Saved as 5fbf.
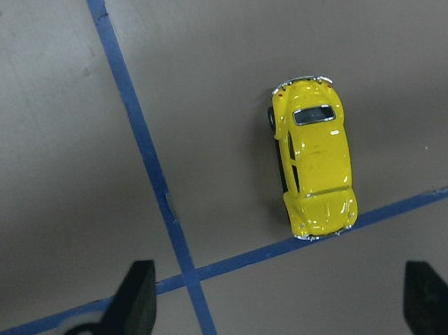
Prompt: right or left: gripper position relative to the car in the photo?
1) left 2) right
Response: 1

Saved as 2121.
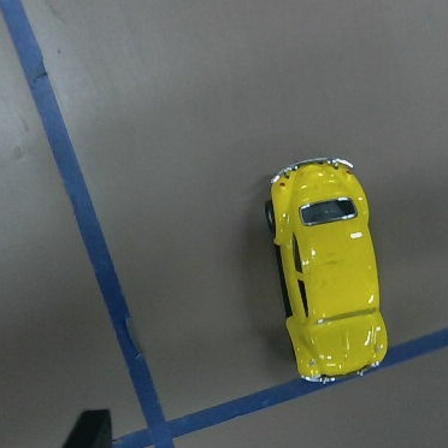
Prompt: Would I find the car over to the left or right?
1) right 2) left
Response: 1

